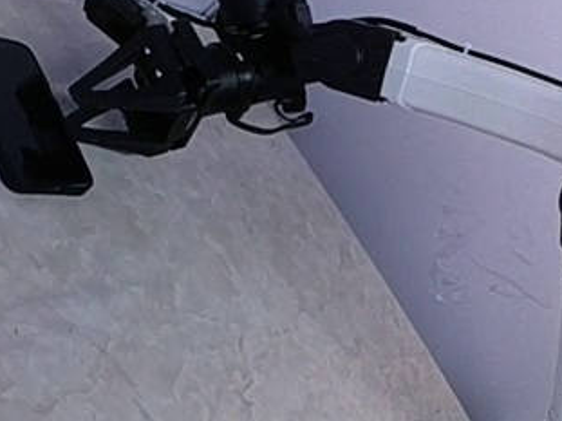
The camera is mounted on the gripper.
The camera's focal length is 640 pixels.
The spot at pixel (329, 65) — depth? Approximately 49.9cm.
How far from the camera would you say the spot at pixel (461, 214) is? Its depth is about 83.0cm.
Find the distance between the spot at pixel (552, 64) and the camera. Around 76.3cm.
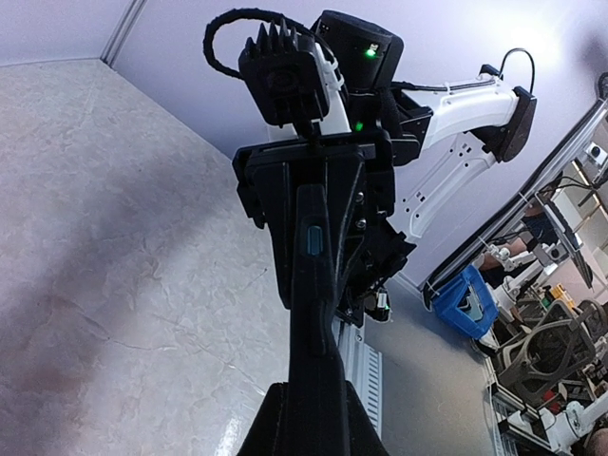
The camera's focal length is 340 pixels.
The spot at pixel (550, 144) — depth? Approximately 62.5cm.
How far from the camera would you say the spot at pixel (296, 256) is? Its depth is about 10.2cm.
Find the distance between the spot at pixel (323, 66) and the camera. Around 15.3cm.
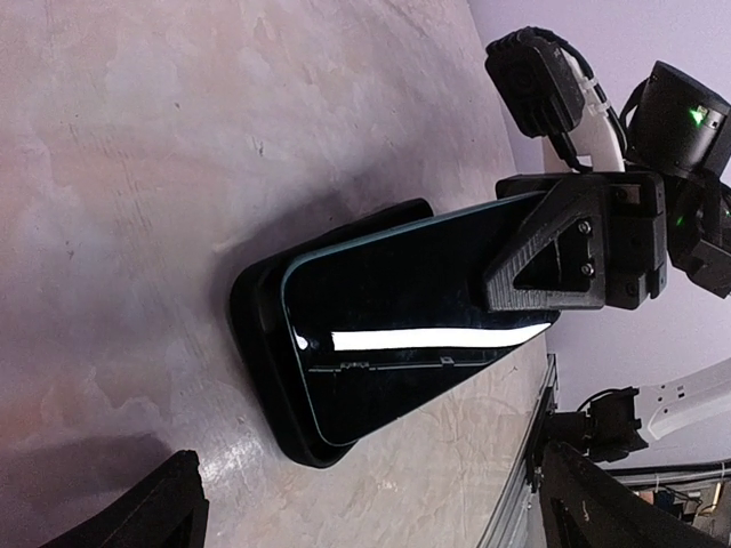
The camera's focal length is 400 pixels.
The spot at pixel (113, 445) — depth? Approximately 8.0cm.
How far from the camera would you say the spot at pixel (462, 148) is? Its depth is about 35.2cm.
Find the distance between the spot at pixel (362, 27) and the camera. Around 22.3cm.
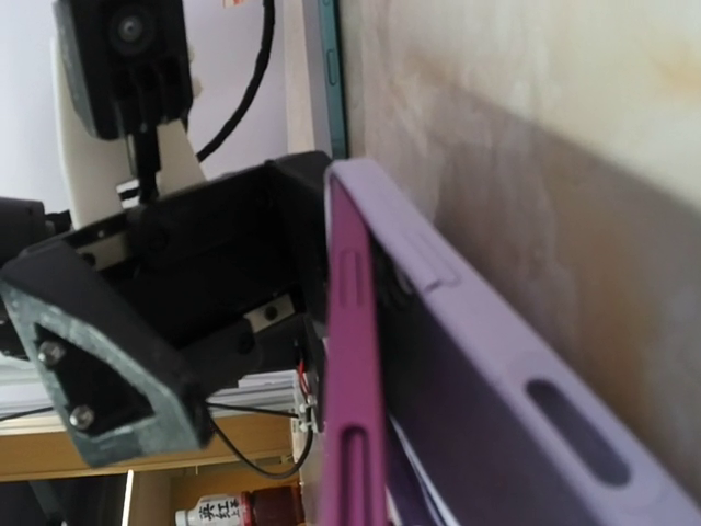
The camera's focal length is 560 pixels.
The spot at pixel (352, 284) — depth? Approximately 9.3cm.
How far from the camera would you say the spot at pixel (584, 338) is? Its depth is about 9.0cm.
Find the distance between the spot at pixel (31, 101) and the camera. Around 56.9cm.
